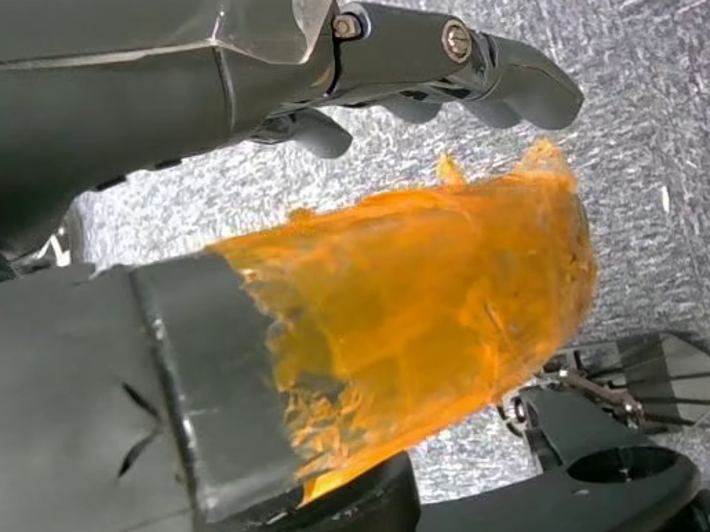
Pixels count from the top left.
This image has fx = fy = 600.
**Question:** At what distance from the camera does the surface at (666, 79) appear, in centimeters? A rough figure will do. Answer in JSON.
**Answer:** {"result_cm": 56}

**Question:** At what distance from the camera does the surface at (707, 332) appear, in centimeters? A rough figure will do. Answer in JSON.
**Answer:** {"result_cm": 55}

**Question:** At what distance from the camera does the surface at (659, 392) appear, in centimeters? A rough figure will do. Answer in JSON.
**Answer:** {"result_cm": 57}

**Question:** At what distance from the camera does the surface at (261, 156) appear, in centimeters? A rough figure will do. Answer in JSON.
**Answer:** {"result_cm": 93}

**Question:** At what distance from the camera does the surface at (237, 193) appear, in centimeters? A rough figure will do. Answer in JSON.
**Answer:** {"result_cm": 97}

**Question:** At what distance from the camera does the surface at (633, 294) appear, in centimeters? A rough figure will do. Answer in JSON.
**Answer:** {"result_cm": 60}

